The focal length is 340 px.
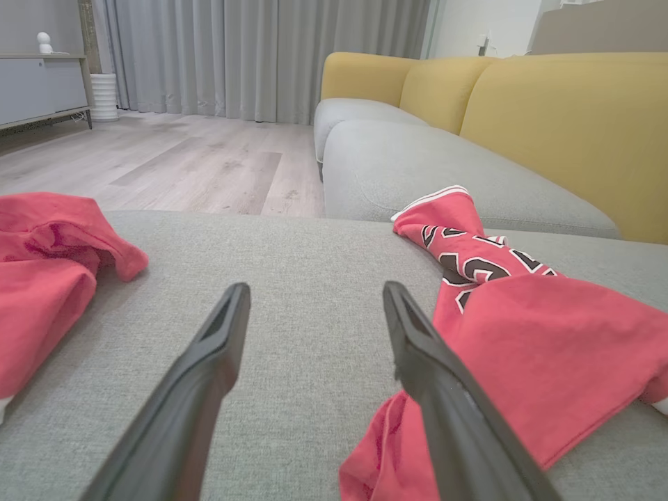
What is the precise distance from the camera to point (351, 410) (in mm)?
195

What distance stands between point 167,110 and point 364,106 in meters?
2.400

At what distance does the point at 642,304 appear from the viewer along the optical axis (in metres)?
0.235

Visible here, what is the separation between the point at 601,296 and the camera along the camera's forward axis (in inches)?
9.37

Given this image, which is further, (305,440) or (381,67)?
(381,67)

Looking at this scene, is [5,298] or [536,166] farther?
[536,166]

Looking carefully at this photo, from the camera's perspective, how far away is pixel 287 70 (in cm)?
339.1

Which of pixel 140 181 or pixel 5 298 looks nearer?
pixel 5 298

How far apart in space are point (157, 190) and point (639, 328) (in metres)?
1.666

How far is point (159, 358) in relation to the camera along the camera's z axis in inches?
8.30

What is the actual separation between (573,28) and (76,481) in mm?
1965

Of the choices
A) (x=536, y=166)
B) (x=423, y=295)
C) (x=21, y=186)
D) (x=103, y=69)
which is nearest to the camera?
(x=423, y=295)

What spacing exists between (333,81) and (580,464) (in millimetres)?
2911

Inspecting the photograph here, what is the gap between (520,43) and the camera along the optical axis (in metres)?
1.767

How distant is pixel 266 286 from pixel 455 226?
21.1cm

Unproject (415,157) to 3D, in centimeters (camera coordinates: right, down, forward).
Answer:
(20.8, -23.9, 90.3)

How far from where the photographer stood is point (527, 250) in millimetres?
412

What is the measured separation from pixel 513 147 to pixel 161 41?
11.230 feet

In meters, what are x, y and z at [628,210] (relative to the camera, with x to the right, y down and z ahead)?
(0.634, -0.086, 0.750)

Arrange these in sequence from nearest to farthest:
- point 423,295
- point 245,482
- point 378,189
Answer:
point 245,482 → point 423,295 → point 378,189

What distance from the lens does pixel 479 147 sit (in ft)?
3.864

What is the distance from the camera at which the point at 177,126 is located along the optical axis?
2856 millimetres

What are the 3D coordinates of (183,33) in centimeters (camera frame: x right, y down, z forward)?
(-141.7, -205.4, 316.7)
